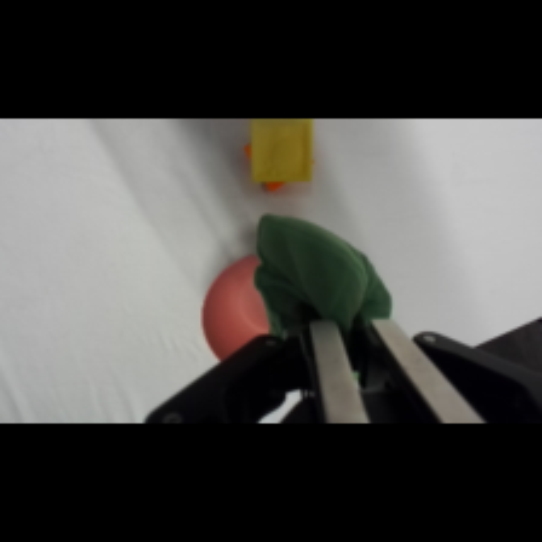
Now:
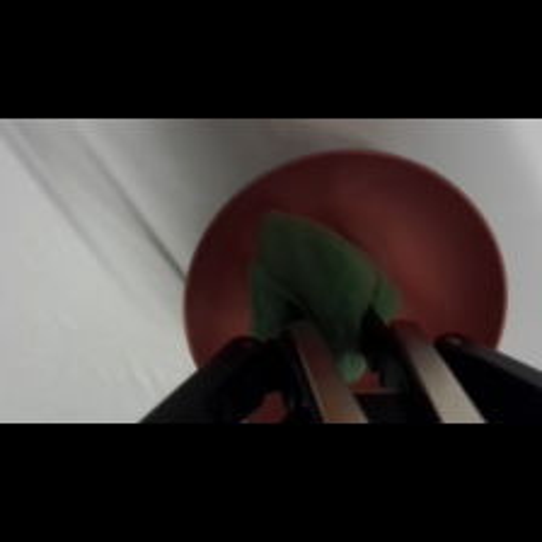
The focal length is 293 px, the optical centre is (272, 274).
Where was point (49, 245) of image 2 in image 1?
[123, 268]
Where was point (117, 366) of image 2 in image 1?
[153, 335]
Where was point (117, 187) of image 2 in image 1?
[165, 242]
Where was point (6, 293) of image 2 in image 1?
[94, 291]
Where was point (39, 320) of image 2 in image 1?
[112, 307]
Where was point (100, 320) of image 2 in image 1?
[146, 309]
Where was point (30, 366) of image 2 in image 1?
[102, 332]
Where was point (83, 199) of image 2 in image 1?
[146, 246]
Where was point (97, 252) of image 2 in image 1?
[150, 274]
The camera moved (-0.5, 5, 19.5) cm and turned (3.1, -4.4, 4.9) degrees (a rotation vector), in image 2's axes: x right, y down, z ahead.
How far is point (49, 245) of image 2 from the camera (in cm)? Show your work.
Same point in image 1: (123, 268)
Lens distortion: small
Without the rotation = (123, 268) rotated by (-3.1, 4.4, -4.9) degrees = (151, 295)
Disparity in x = 151 - 49 = 102 px
Pixels from centre = 151 - 272 = -121 px
Depth = (focal length × move right - pixels from centre × move ahead) / disparity = (293 × (-0.5) - (-121) × 19.5) / 102 = (-146.5 - (-2359.5)) / 102 = 2213 / 102 = 21.7 cm
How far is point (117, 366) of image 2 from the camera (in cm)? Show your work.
Same point in image 1: (153, 335)
Lens distortion: small
Without the rotation = (153, 335) rotated by (-3.1, 4.4, -4.9) degrees = (183, 359)
Disparity in x = 183 - 117 = 66 px
Pixels from centre = 183 - 272 = -89 px
Depth = (focal length × move right - pixels from centre × move ahead) / disparity = (293 × (-0.5) - (-89) × 19.5) / 66 = (-146.5 - (-1735.5)) / 66 = 1589 / 66 = 24.1 cm
